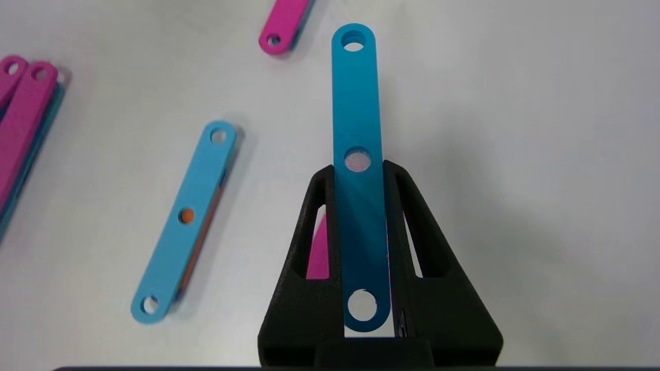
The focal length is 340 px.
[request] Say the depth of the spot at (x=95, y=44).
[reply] Close to 230 mm.
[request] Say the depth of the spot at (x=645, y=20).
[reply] Close to 219 mm.
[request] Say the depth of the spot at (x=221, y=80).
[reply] Close to 220 mm.
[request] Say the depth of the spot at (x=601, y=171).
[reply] Close to 198 mm.
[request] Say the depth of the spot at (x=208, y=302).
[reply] Close to 188 mm.
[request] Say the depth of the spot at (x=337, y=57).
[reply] Close to 133 mm.
